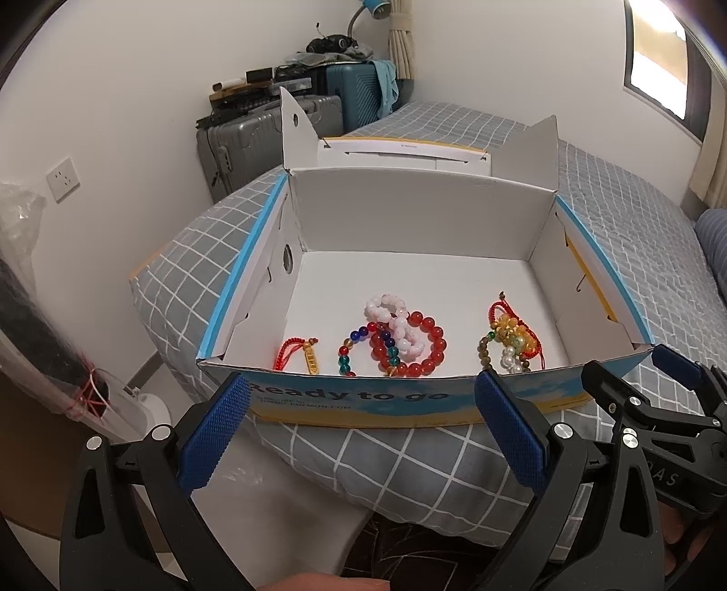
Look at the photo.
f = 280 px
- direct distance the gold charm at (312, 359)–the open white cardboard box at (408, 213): 8 in
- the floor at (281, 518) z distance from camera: 23 in
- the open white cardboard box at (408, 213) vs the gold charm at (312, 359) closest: the gold charm
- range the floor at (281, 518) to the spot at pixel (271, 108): 46 in
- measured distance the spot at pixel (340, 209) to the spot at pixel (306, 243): 3 in
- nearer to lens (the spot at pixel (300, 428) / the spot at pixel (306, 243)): the spot at pixel (300, 428)
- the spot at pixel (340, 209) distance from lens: 13 in
